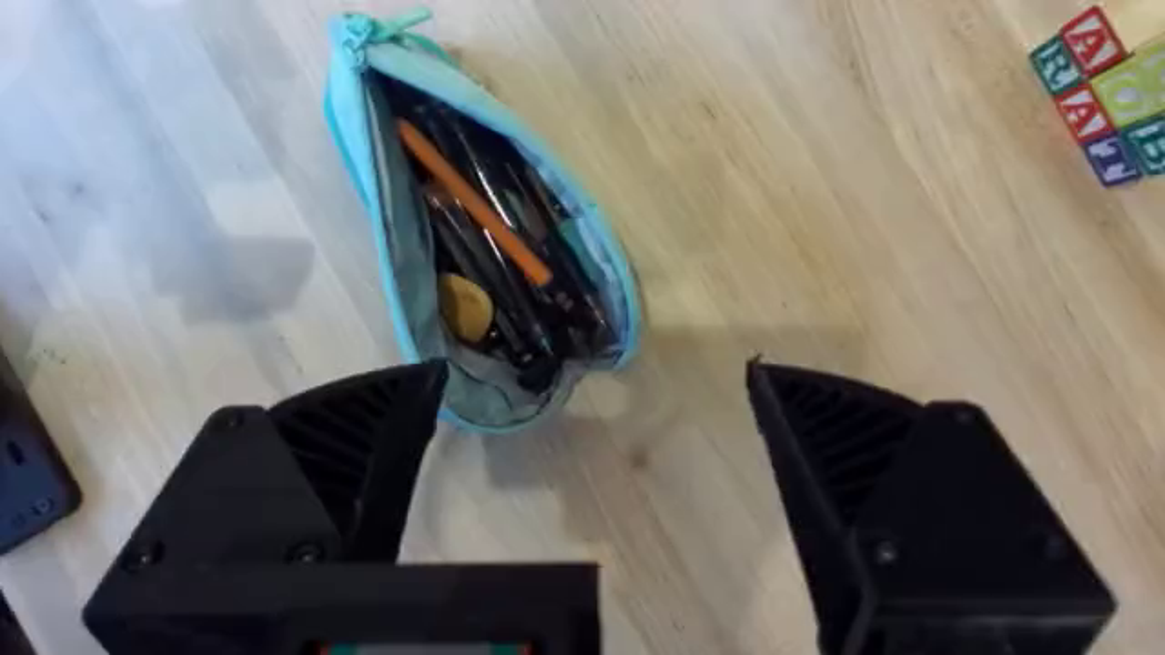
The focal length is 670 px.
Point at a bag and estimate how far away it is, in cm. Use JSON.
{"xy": [492, 406], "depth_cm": 32.4}
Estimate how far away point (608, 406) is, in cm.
38.6
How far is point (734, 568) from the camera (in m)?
0.382
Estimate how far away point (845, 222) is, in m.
0.384
